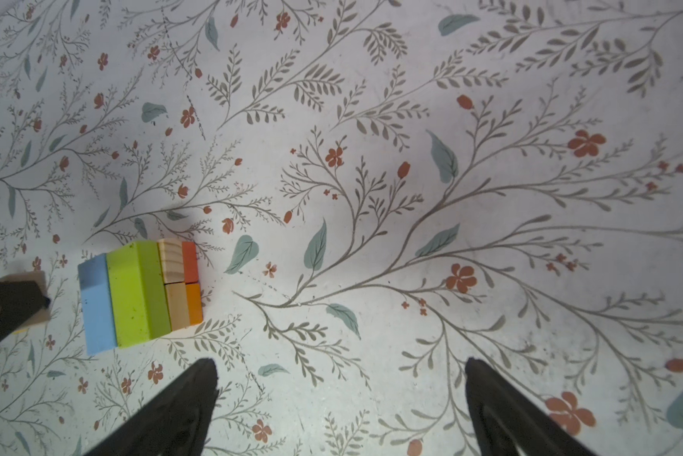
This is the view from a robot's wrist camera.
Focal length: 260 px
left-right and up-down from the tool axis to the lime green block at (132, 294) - 13.2 cm to the left, 2.3 cm down.
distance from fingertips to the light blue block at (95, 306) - 18.6 cm.
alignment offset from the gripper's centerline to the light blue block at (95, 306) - 16.6 cm to the left, 3.7 cm down.
